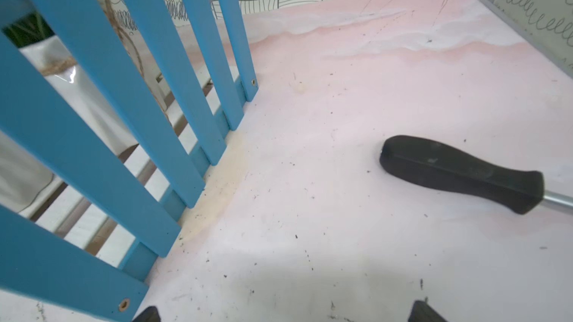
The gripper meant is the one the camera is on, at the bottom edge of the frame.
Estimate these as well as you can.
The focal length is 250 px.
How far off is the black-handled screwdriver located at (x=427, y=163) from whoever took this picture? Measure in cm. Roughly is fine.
16 cm.
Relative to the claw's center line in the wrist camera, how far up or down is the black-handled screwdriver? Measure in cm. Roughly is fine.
2 cm up.
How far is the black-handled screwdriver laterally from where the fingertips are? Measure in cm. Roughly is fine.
9 cm right.
